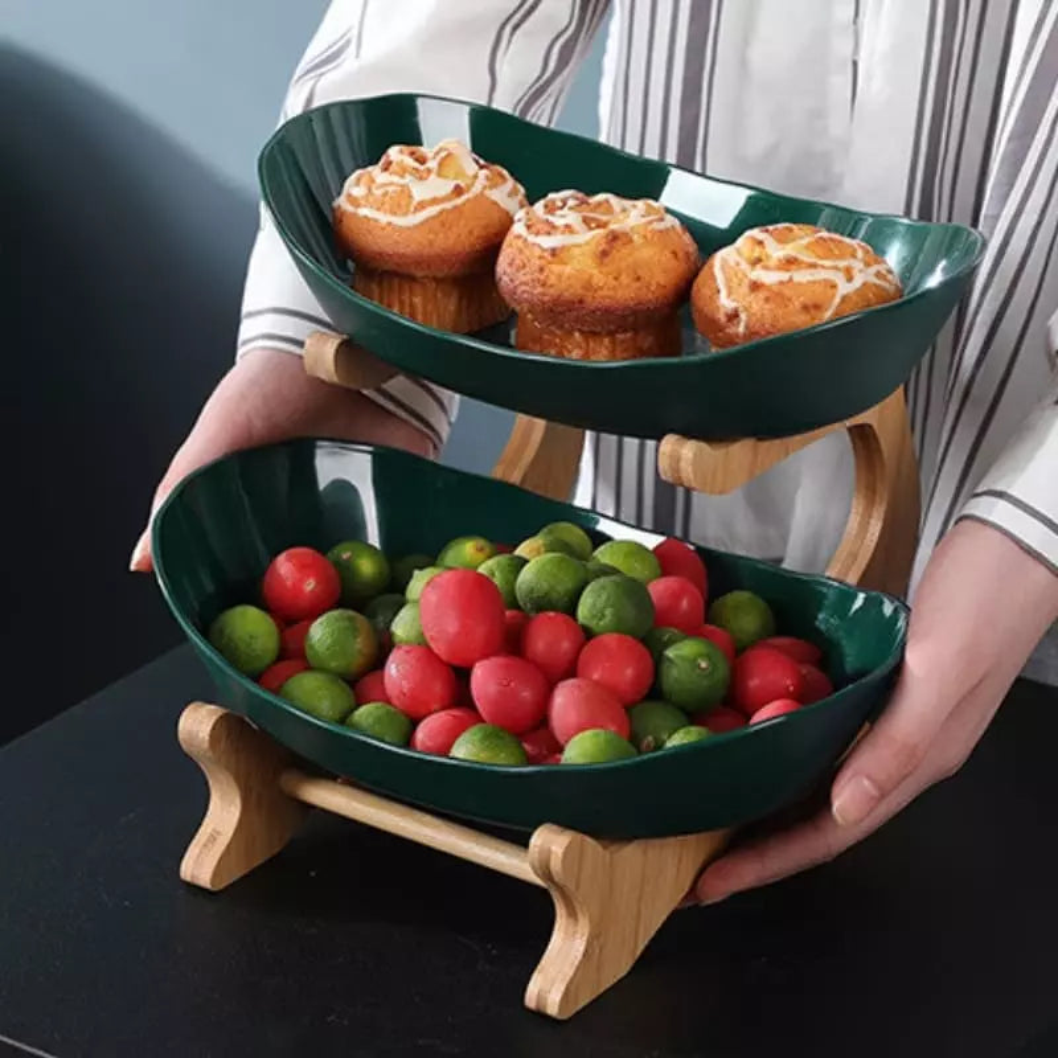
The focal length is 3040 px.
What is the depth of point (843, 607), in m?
1.188
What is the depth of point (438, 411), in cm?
138.9
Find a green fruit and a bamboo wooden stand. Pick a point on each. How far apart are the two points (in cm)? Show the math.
Green fruit: at (693, 675), depth ≈ 113.8 cm
Bamboo wooden stand: at (554, 857), depth ≈ 108.6 cm
Difference in the image plane ≈ 8.2 cm
Depth difference = 113.8 - 108.6 = 5.2 cm
Straight-line distance = sqrt(difference in the image plane^2 + depth difference^2) = sqrt(8.2^2 + 5.2^2) = 9.7 cm
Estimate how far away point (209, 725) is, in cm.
117.1
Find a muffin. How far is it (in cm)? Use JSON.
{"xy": [786, 282], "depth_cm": 112.5}
